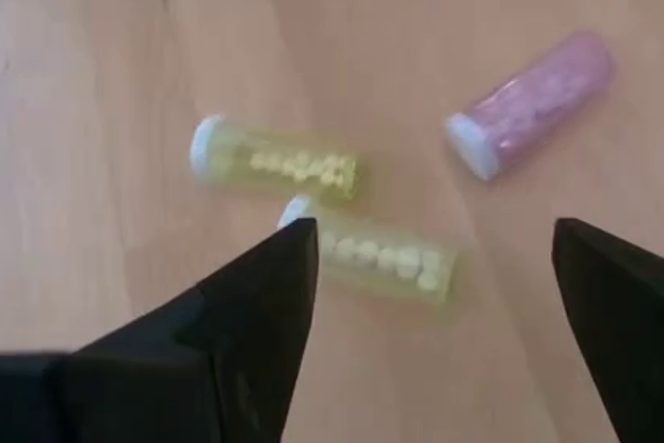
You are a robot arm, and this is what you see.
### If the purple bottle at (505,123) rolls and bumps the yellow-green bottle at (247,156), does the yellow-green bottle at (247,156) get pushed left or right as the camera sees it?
left

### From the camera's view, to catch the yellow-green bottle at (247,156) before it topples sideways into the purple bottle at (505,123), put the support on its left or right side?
right

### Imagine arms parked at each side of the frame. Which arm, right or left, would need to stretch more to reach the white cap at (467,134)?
left

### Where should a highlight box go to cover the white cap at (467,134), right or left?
right

